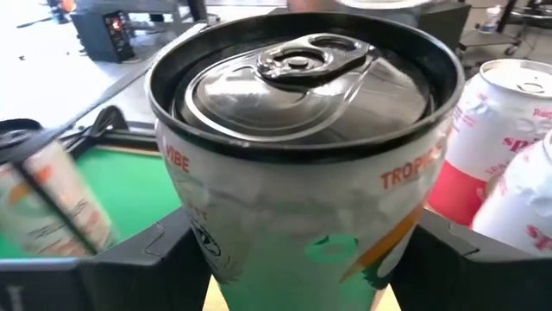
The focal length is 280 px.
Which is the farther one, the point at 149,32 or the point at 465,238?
the point at 149,32

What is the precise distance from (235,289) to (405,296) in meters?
0.049

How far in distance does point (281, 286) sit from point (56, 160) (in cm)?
18.6

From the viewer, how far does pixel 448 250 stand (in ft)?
0.207

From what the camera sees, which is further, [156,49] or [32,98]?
[156,49]

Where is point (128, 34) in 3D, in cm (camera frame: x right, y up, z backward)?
(-148.8, 121.9, -280.1)

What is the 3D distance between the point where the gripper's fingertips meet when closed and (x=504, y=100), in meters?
0.156

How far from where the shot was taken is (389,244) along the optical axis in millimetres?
60

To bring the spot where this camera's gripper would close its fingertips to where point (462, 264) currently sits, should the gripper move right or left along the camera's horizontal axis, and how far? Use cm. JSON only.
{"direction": "right", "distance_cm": 2.9}

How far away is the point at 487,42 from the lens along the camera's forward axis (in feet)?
7.774

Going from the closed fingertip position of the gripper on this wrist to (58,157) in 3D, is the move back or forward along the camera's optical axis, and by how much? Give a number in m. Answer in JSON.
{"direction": "forward", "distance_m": 0.071}

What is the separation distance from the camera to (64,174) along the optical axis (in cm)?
18.4

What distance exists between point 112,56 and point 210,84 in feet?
10.647

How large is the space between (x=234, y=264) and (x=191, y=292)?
0.068 ft

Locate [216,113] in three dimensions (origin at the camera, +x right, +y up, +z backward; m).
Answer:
(-0.013, 0.009, -0.061)

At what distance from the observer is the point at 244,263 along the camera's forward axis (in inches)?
2.40

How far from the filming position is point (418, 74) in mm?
70

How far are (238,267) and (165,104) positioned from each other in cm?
4.0

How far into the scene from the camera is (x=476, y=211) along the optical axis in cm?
21.5

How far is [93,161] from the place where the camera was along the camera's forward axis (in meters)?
0.391

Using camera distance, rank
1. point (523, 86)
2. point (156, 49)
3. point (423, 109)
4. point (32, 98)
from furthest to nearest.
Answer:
1. point (156, 49)
2. point (32, 98)
3. point (523, 86)
4. point (423, 109)

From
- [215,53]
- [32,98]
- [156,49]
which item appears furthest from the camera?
[156,49]

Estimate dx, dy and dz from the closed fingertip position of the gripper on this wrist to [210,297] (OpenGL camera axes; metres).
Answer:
(-0.061, -0.090, -0.105)

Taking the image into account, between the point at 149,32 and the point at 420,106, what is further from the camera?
the point at 149,32

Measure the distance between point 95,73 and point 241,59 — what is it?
3047mm

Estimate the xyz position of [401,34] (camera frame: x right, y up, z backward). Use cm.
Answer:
(3.4, 3.3, -7.5)

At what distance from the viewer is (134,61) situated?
106.38 inches
